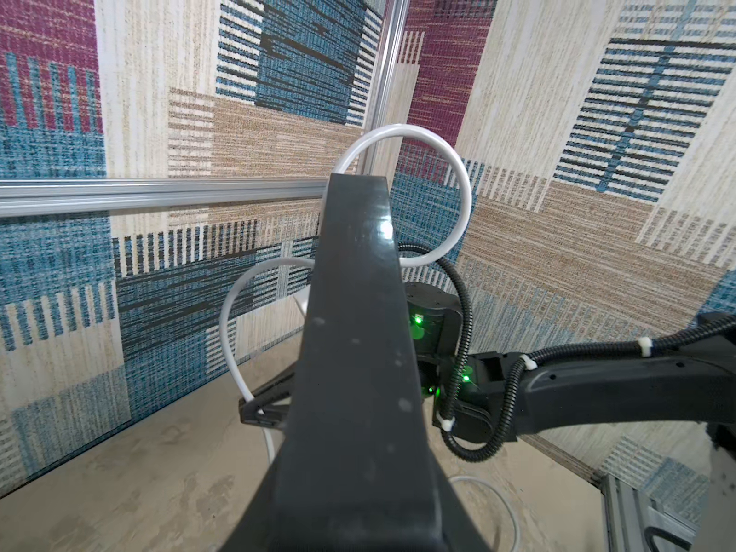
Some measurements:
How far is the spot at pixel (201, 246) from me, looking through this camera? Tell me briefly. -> Depth: 51.7 cm.
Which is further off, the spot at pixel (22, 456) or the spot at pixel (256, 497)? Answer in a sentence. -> The spot at pixel (22, 456) is the farther one.
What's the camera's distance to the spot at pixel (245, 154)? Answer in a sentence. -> I'd estimate 51.7 cm.
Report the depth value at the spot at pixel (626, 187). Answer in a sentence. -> It's 54.7 cm away.
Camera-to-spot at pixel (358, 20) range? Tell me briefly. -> Estimated at 60.8 cm.
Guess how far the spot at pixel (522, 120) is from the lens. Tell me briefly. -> Approximately 60.4 cm.
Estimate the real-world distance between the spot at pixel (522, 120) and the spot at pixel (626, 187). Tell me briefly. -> Close to 21.1 cm.
